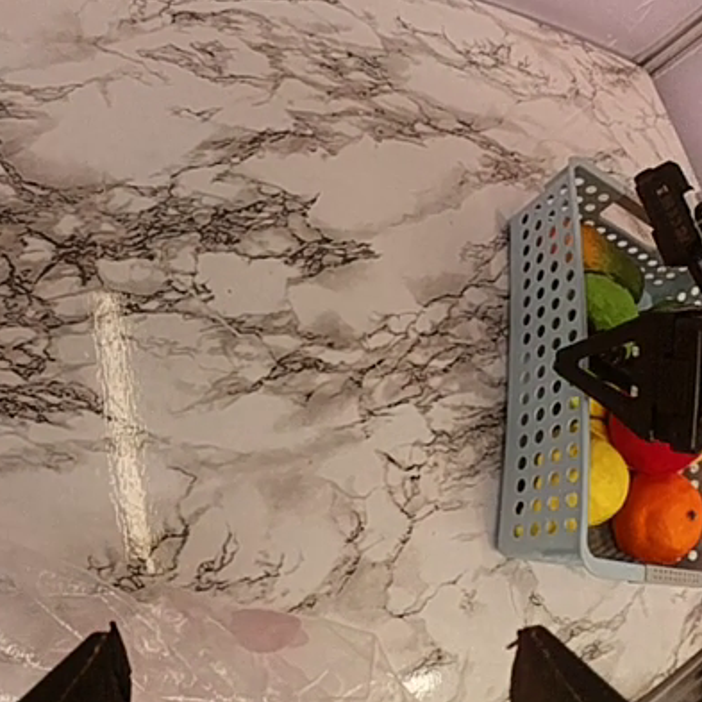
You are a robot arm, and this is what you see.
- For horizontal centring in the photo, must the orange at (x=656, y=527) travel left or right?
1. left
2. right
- 1.
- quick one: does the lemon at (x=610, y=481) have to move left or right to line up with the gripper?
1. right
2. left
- 2.
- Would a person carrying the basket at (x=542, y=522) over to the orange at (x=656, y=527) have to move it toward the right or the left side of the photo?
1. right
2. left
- 1.
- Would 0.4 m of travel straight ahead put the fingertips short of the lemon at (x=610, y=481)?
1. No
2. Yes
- 1.
